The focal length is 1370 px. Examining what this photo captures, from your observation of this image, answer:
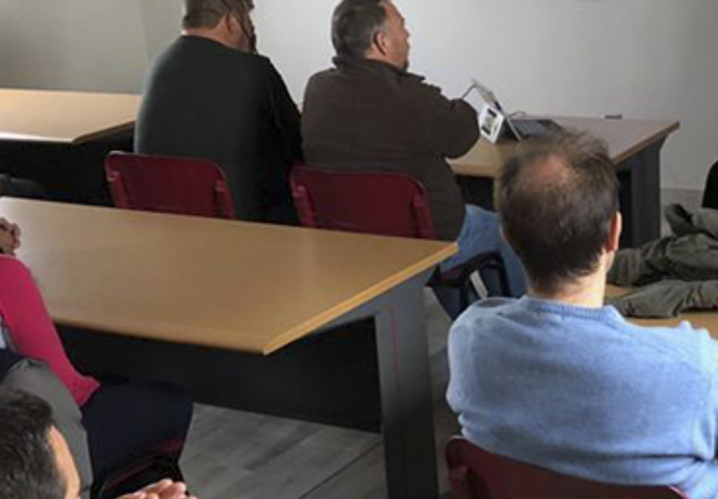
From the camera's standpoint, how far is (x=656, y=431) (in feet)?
6.57

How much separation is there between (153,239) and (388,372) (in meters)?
0.75

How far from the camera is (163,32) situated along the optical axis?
811 cm

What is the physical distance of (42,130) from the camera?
548 centimetres

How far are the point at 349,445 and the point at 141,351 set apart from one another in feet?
2.23

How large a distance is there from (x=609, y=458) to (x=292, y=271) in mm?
1328

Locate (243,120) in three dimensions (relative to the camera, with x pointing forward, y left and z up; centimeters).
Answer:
(439, 35, 40)

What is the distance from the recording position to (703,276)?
9.14ft

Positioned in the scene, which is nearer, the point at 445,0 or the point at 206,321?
the point at 206,321

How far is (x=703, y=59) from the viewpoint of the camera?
249 inches

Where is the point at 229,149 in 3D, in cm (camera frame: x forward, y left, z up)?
(441, 40, 31)

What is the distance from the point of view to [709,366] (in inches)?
79.2

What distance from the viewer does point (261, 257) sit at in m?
3.34

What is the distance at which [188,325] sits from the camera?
289cm

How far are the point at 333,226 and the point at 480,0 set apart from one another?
3145 mm

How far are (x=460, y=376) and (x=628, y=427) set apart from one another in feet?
1.03

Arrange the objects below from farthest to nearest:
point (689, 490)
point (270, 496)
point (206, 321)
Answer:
1. point (270, 496)
2. point (206, 321)
3. point (689, 490)

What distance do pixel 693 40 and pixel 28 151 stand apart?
9.86ft

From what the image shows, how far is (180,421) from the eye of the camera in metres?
3.15

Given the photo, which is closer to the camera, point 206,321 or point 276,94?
point 206,321

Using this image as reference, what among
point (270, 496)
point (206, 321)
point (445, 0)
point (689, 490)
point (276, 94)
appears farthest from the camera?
point (445, 0)

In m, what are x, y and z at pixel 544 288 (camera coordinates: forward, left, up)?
(2.17, -0.30, -0.06)

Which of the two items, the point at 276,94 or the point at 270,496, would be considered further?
the point at 276,94
